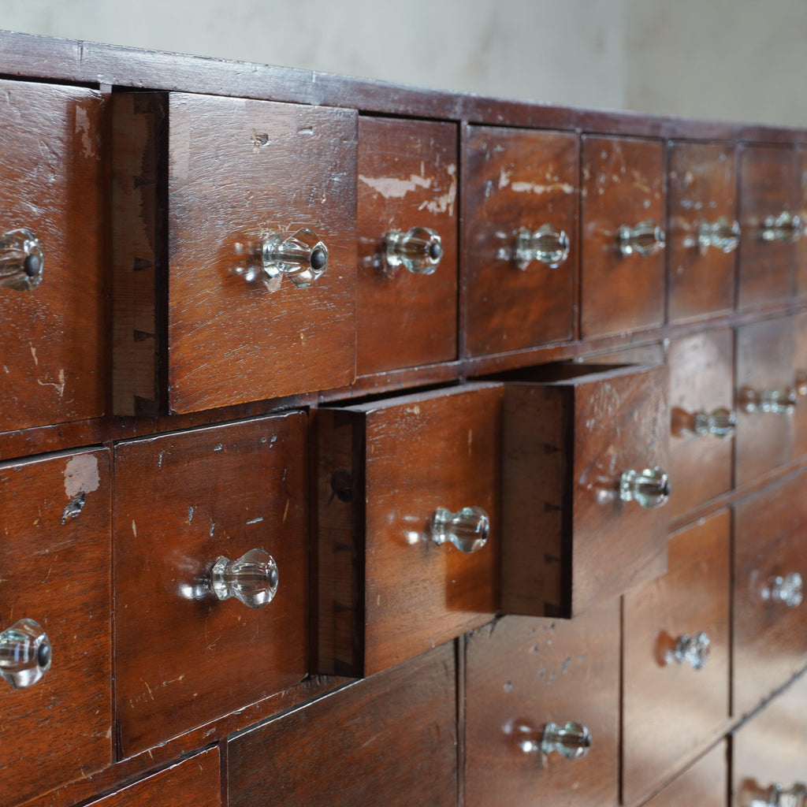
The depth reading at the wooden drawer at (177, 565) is 80 centimetres.
